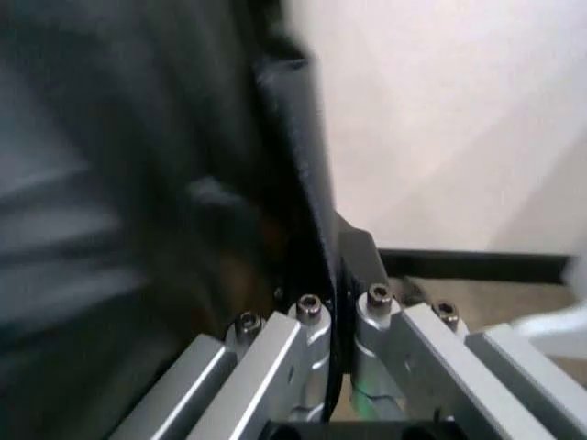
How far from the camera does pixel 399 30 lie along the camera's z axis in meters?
0.368

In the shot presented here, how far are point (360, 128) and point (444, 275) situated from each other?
294mm

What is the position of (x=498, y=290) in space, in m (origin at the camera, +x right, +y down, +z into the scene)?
(0.394, 0.097, 0.556)

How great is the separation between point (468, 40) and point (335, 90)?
0.554 ft

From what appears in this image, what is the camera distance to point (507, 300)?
1.788 feet

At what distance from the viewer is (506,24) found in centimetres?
35.3

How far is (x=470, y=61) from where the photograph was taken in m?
0.377

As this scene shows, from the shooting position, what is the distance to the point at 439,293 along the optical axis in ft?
1.813

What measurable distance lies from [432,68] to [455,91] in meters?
0.043

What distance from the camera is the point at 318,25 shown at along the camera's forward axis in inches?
14.76

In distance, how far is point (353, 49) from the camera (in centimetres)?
38.4

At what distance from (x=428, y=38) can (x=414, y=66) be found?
0.096ft

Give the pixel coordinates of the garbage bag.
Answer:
[306, 183]

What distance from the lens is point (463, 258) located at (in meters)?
0.547

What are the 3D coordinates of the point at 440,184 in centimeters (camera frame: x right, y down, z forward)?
(23.9, -4.4, 47.0)
